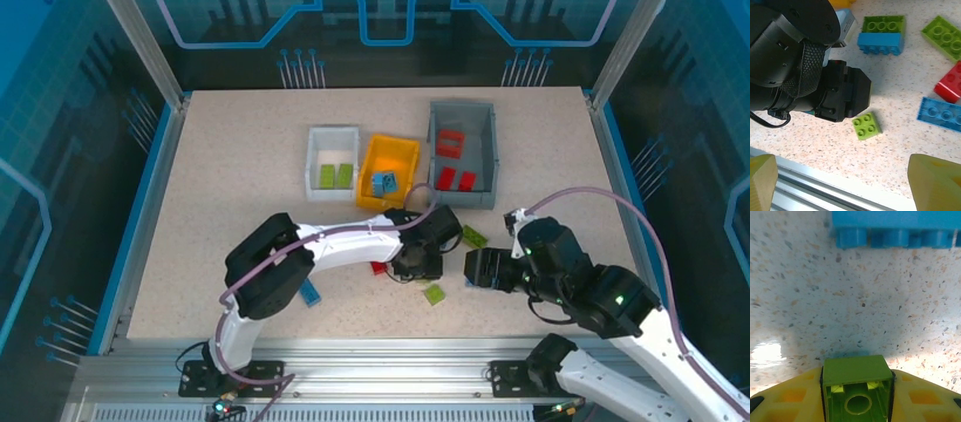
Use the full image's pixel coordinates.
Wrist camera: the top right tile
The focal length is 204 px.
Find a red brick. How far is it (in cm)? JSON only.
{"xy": [957, 81], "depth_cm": 24.7}
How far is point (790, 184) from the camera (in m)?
0.351
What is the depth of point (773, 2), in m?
0.098
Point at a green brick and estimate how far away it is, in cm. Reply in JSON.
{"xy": [947, 39], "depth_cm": 26.7}
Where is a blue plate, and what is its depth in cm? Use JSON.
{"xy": [947, 115], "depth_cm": 24.4}
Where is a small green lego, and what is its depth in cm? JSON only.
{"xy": [866, 126], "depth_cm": 29.0}
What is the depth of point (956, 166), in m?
0.074
